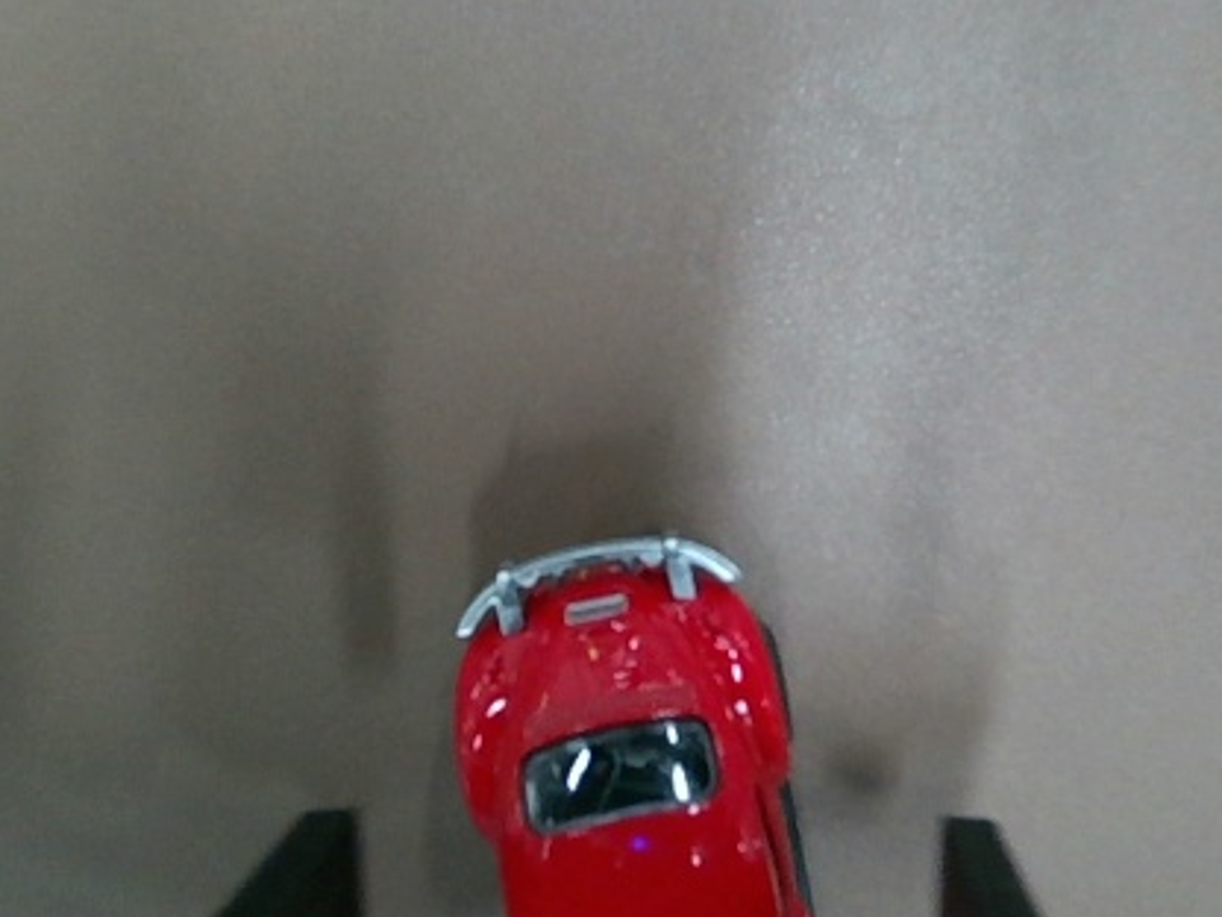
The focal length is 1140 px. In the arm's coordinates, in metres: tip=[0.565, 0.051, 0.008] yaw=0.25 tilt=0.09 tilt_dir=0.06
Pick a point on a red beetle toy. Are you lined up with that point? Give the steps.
Red beetle toy: at (653, 868)
Where the gripper would land: (660, 859)
Error right in the image ≈ -0.001 m
Error up in the image ≈ 0.013 m
Image right, in the arm's axes = (cos(yaw), sin(yaw)) = (cos(0.25), sin(0.25)) = (0.969, 0.247)
Image up, in the arm's axes = (-sin(yaw), cos(yaw)) = (-0.247, 0.969)
Move = error right × image right + error up × image up = -0.001 × (0.969, 0.247) + 0.013 × (-0.247, 0.969) = (-0.004, 0.012) m
Target = tip + move = (0.565, 0.051) + (-0.004, 0.012) = (0.561, 0.063) m
Length of the move = √((-0.004)² + 0.012²) = 0.013 m
Lined up (within 0.02 m)? 0.013 < 0.02, so yes
